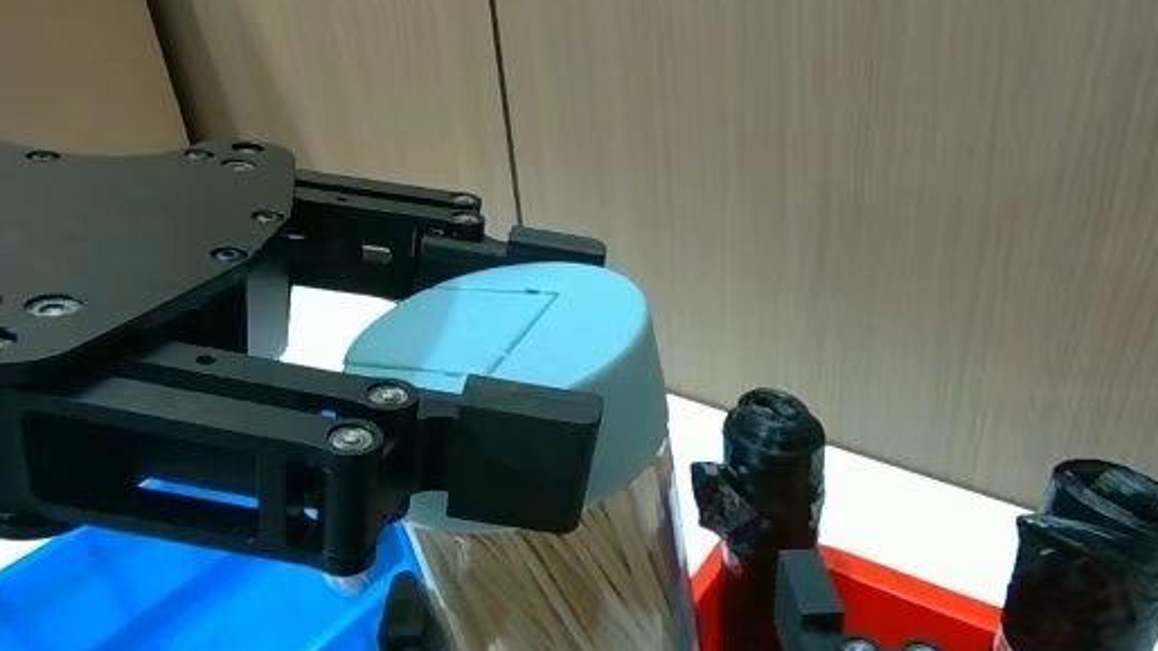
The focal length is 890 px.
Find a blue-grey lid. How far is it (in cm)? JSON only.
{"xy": [544, 323], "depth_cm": 14.1}
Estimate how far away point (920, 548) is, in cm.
50.4
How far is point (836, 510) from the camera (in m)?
0.535
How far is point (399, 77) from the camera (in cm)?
68.0
